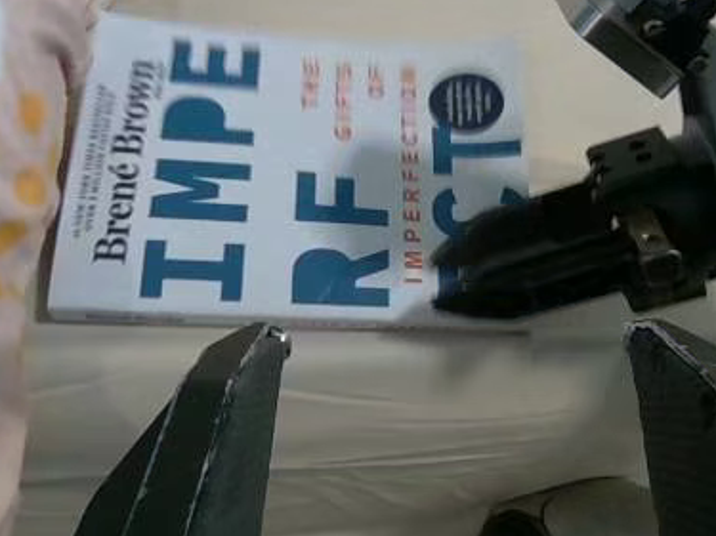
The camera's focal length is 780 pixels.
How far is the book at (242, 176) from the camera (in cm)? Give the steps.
Real span ≈ 18.8 cm
Opposite edges: (70, 165), (520, 196)
Span in the image = √((520 - 70)² + (196 - 165)²) = 451 px
Distance = focal length · real span / span in the image = 780 · 18.8 / 451 = 32.5 cm
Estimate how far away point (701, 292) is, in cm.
28.5
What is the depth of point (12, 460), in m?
0.236
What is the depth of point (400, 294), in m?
0.313
